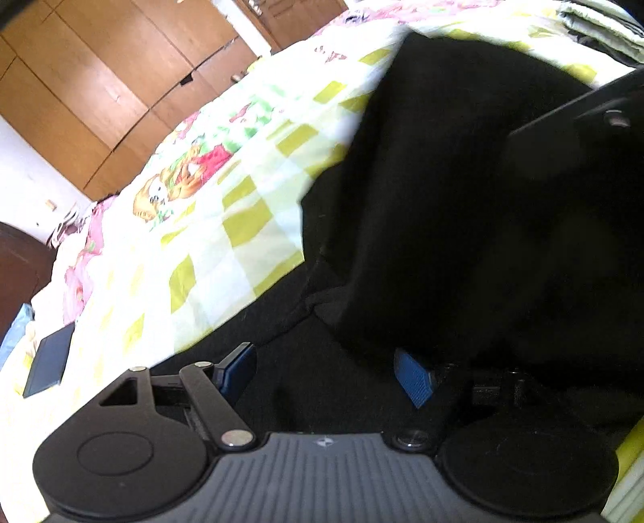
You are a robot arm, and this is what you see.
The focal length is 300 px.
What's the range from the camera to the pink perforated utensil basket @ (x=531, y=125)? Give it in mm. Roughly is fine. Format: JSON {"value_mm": null}
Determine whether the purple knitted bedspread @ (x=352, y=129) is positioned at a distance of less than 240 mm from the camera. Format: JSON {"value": null}
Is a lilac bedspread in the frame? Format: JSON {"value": false}
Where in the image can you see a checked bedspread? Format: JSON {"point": [241, 225]}
